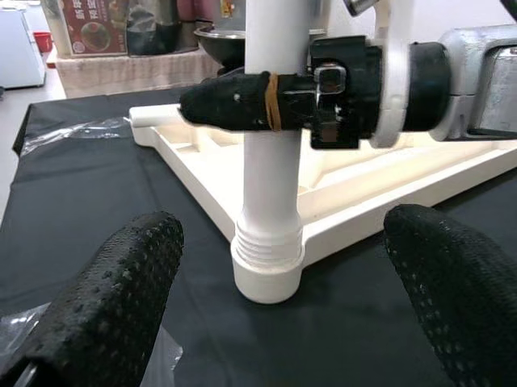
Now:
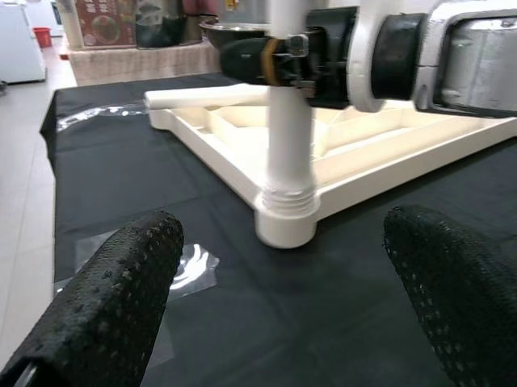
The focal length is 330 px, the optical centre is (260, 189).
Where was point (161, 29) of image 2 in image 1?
[154, 36]
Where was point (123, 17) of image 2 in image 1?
[114, 23]
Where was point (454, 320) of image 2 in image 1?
on the gripper
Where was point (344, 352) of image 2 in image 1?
out of view
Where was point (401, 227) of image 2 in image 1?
on the gripper
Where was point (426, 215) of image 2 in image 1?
on the gripper
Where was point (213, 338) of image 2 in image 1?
out of view
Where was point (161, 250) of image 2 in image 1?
on the gripper
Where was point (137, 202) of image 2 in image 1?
[100, 241]
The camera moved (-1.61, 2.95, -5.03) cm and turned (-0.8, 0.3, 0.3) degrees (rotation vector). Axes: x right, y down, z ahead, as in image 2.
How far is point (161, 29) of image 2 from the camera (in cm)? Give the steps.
Match in image 1: (154, 36)
Lens distortion: small
Without the rotation = (154, 36) rotated by (0.8, -0.3, -0.3) degrees = (151, 31)
Shift in x = 151 - 161 = -10 px
Pixels from centre = 151 - 260 = -109 px
Depth = (focal length * move right - pixels from centre * move ahead) / shift = (330 * (-1.61) - (-109) * (-5.03)) / (-10) = (-531.3 - 548.27) / (-10) = -1079.57 / (-10) = 108.0 cm
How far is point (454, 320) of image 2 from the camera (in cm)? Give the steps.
Match in image 1: it moves with the camera, so can't triangulate
Depth by eye ~ 6.9 cm
